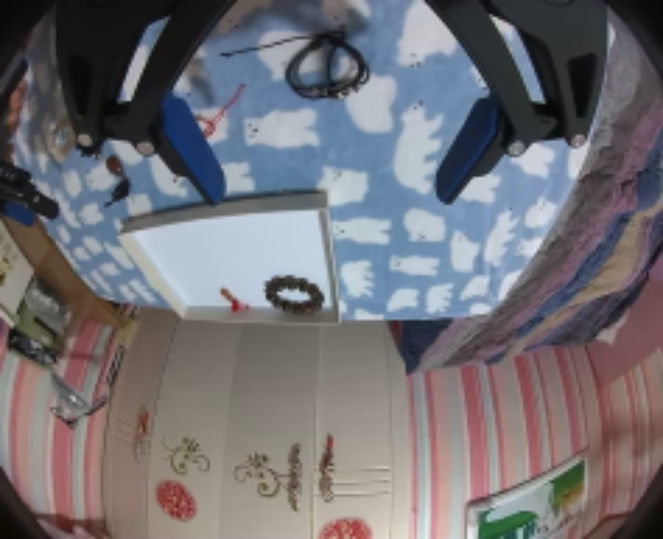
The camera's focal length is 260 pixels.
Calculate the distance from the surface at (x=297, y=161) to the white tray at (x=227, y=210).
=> 0.099 meters
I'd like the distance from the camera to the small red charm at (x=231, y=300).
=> 0.444 meters
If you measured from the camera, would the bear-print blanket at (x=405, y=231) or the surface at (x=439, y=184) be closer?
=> the surface at (x=439, y=184)
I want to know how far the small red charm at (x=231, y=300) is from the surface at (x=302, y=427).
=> 0.758 meters
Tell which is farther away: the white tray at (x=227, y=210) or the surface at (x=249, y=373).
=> the surface at (x=249, y=373)
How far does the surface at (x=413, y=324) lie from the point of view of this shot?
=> 0.970 meters
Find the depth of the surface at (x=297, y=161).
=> 0.252 meters
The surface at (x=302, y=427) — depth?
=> 0.919 meters
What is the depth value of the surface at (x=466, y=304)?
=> 0.439 meters
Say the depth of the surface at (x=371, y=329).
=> 1.211 meters
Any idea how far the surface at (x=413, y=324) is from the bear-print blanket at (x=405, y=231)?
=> 0.738 meters
